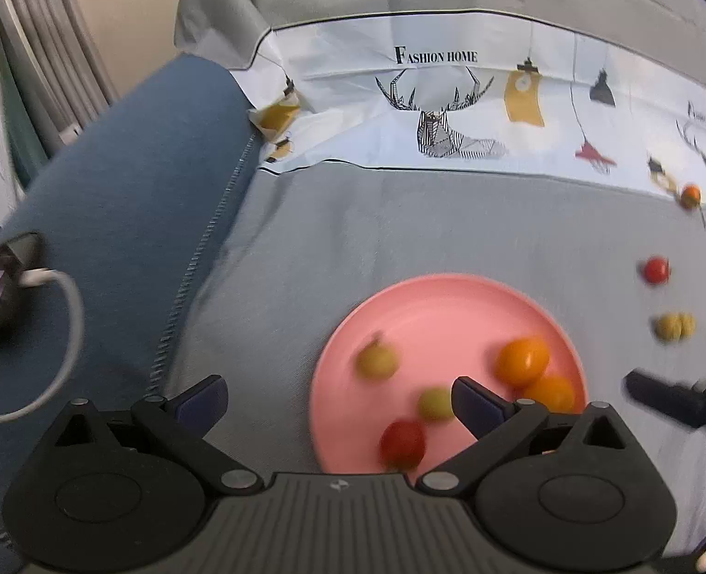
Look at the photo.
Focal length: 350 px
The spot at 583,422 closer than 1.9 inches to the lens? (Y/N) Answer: N
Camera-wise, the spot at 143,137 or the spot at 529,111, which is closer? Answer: the spot at 143,137
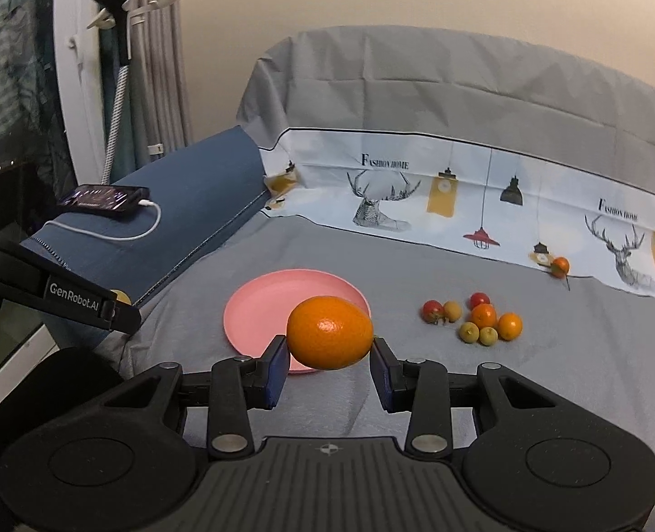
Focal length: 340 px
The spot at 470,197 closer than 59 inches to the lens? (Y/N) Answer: Y
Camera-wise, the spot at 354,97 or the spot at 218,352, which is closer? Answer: the spot at 218,352
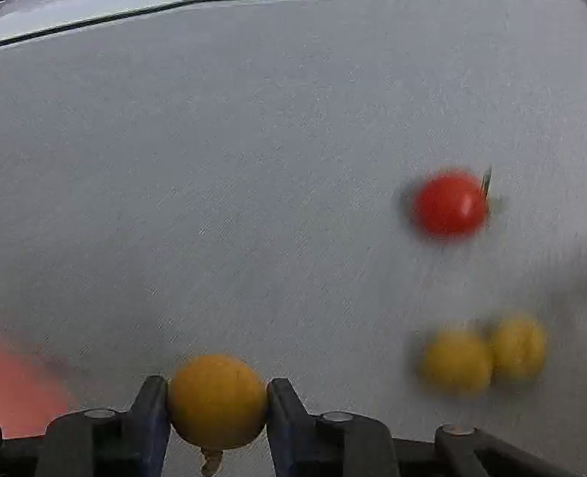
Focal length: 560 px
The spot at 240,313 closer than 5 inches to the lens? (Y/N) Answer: N
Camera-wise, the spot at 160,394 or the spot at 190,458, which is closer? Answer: the spot at 160,394
